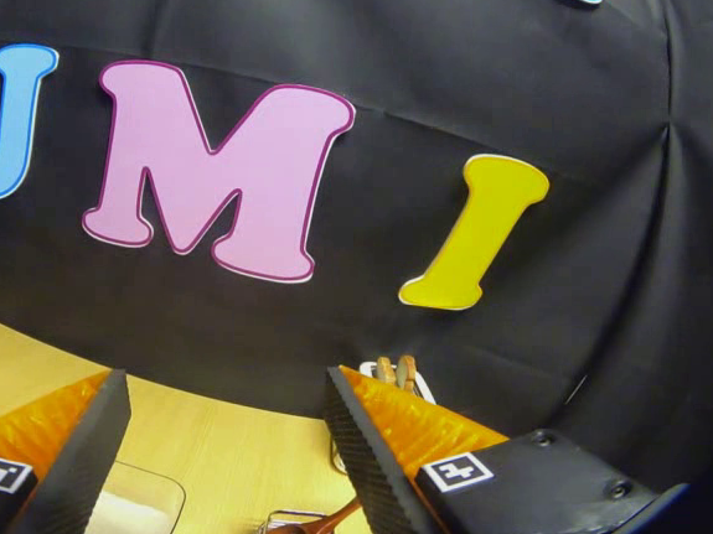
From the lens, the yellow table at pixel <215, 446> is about twenty-two inches away.
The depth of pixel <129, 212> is nineteen inches.
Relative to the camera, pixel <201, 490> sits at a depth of eighteen inches.
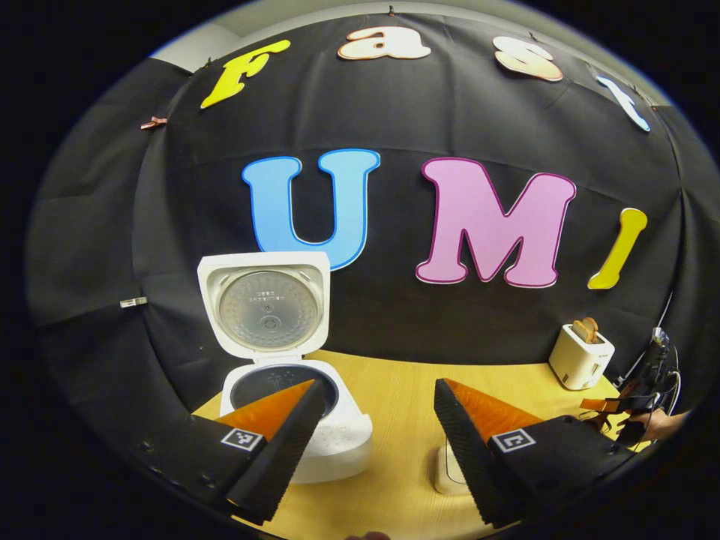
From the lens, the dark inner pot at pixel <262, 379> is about seventeen inches away.
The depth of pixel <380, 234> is twenty inches.
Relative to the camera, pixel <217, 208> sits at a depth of twenty-two inches.
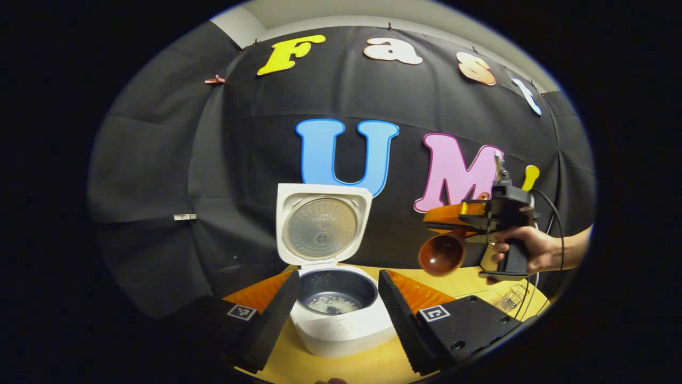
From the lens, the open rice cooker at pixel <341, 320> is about ten inches away.
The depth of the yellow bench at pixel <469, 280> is twenty inches.
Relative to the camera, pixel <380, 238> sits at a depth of twenty-five inches.
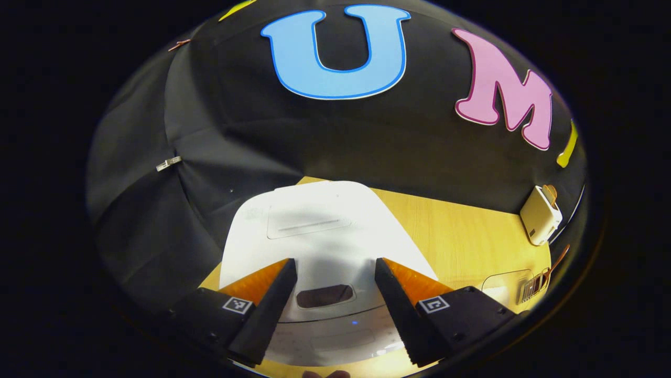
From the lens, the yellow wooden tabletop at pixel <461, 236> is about fifteen inches away.
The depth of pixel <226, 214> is twenty-seven inches.
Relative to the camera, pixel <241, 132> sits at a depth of nineteen inches.
